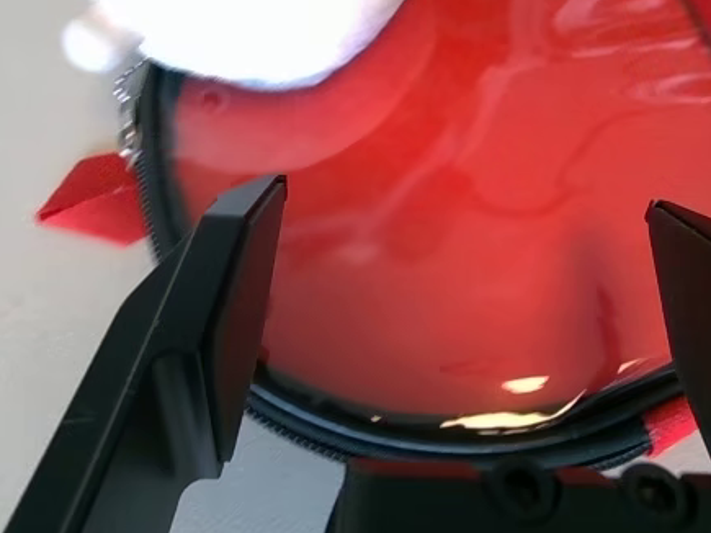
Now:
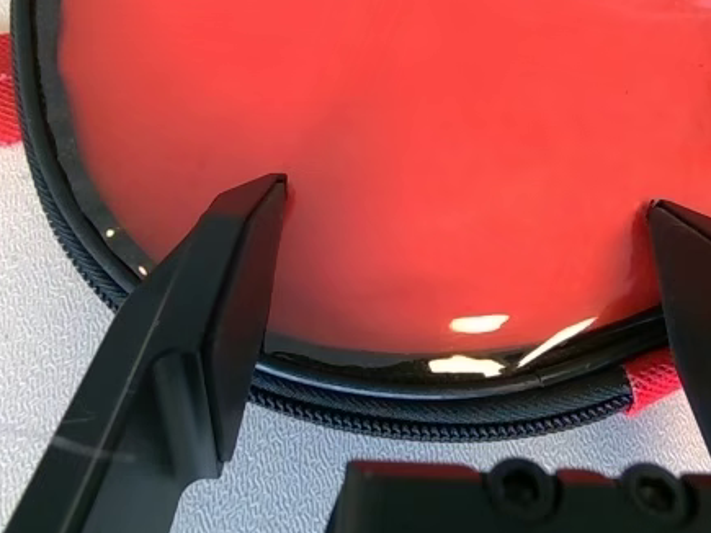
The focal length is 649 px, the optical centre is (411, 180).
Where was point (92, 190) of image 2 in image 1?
hidden
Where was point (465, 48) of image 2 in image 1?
[503, 145]
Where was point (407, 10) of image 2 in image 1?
[453, 117]
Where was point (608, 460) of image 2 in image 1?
hidden
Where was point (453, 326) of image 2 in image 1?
[512, 381]
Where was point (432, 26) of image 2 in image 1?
[474, 129]
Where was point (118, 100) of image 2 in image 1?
hidden
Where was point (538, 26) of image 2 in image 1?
[564, 122]
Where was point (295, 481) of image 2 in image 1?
hidden
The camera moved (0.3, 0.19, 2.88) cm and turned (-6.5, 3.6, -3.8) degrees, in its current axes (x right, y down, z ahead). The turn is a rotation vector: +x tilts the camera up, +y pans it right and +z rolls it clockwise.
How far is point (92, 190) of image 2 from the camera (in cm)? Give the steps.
Match in image 1: hidden, so can't triangulate
Depth by eye ≈ 13.1 cm
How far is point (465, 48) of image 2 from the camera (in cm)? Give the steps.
Match in image 1: (503, 145)
Lens distortion: small
With the camera's turn undone = (503, 145) rotated by (6.5, -3.6, 3.8) degrees = (467, 76)
Shift in y = 76 - 48 = 28 px
Pixels from centre = 76 - 180 = -104 px
Depth = (focal length × move down - pixels from centre × move ahead) / shift = (649 × 0.19 - (-104) × 2.88) / 28 = (123.31 - (-299.52)) / 28 = 422.83 / 28 = 15.1 cm
